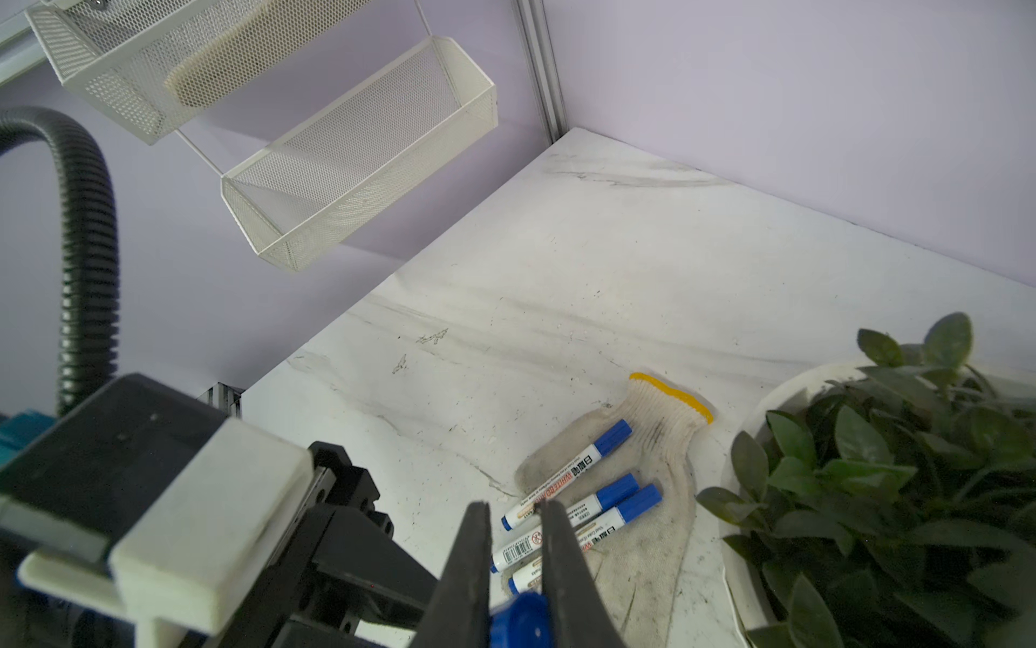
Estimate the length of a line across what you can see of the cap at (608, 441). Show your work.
Actual size ≈ 3.4 cm
Edges: (598, 450), (628, 425)
Size in pixels = √((628 − 598)² + (450 − 425)²) = 39 px
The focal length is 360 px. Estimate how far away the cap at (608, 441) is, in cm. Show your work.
Depth = focal length × actual size ÷ size in pixels = 360 × 3.4 ÷ 39 = 31.4 cm
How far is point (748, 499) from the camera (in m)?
0.14
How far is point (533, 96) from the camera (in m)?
0.64
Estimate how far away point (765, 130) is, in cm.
38.7
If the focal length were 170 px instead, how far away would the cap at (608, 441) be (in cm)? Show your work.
Depth = focal length × actual size ÷ size in pixels = 170 × 3.4 ÷ 39 = 14.8 cm
